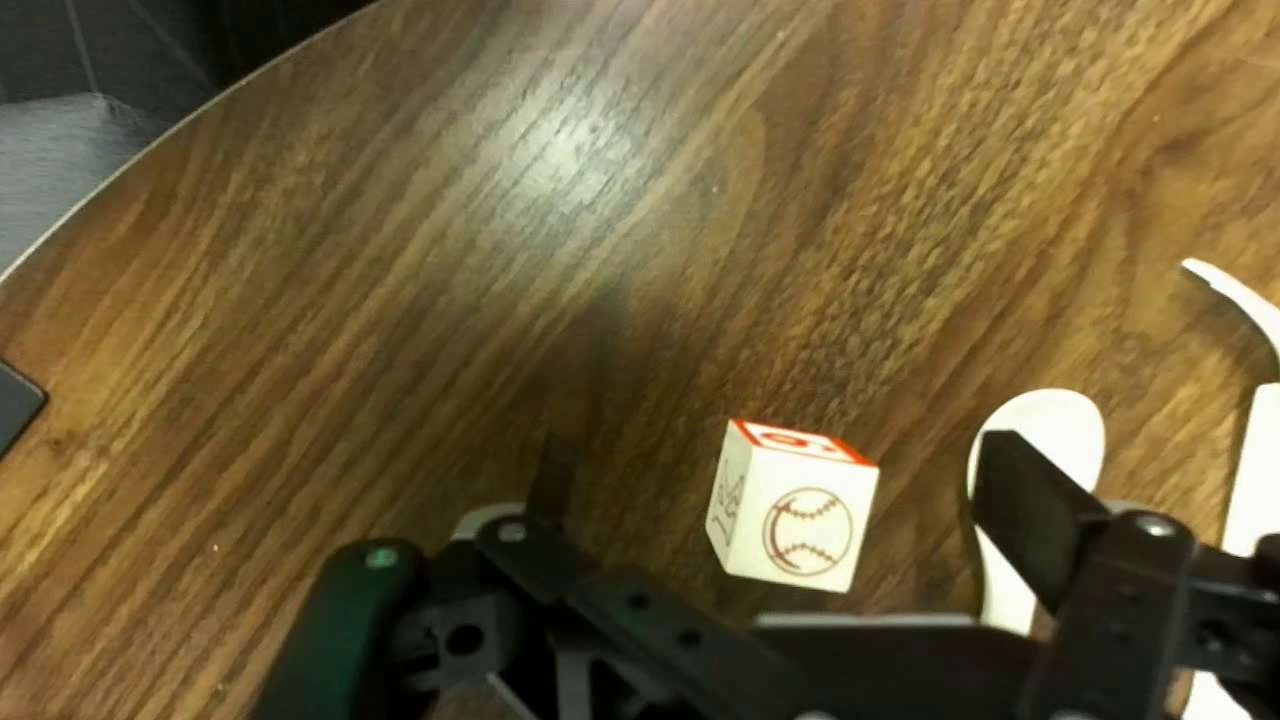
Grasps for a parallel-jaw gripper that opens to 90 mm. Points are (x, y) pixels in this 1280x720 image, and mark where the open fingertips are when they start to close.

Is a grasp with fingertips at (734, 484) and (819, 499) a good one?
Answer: No

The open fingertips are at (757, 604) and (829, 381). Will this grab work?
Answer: Yes

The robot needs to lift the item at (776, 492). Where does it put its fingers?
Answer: [[676, 474], [874, 508]]

